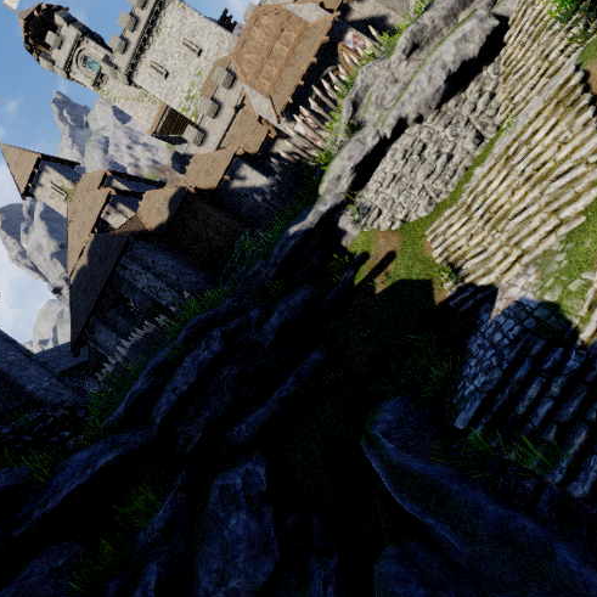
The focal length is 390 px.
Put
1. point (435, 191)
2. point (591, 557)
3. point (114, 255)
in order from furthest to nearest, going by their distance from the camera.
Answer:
point (114, 255) > point (435, 191) > point (591, 557)

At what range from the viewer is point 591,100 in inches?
306

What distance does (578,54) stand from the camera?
9010 millimetres

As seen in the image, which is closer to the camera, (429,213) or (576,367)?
(576,367)

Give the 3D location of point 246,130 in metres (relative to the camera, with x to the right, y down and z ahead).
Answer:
(-3.54, -11.54, 26.95)

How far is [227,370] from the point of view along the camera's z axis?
1091 centimetres

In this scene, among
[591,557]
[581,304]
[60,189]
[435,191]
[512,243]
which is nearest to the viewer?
[591,557]

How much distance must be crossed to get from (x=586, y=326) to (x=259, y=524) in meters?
7.45

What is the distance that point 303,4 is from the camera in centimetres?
2138

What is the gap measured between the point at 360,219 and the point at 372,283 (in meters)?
2.64

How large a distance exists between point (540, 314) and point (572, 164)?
3383 millimetres

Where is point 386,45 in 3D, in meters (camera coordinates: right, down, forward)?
(3.57, -10.23, 15.63)

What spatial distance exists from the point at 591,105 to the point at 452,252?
4.69 meters

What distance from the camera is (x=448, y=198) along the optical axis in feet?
43.2

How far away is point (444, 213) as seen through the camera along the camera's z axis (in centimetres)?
1232

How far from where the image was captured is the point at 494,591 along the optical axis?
5265 millimetres

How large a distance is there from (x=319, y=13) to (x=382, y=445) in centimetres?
2308

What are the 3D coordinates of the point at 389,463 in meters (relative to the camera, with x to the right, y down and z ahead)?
(1.68, 3.02, 7.03)

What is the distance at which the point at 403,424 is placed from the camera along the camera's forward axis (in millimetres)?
8022

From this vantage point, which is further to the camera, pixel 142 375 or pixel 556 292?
pixel 142 375

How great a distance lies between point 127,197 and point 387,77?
20186 millimetres

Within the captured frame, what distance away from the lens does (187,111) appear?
44.3m

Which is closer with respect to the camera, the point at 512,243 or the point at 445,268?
the point at 512,243
